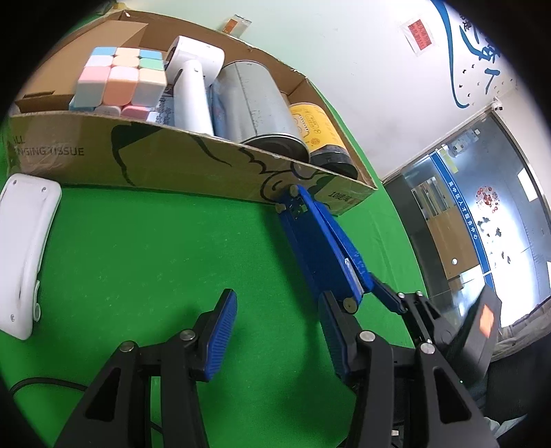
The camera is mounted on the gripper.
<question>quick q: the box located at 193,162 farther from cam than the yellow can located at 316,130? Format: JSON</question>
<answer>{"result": false}</answer>
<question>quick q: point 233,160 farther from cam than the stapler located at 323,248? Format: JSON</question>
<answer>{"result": false}</answer>
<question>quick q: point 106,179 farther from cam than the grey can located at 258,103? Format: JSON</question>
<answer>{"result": false}</answer>
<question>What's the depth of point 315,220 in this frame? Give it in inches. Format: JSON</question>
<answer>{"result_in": 7.2}</answer>
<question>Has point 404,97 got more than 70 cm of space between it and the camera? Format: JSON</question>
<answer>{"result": true}</answer>
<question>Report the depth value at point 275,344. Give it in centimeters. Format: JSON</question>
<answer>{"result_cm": 16.6}</answer>
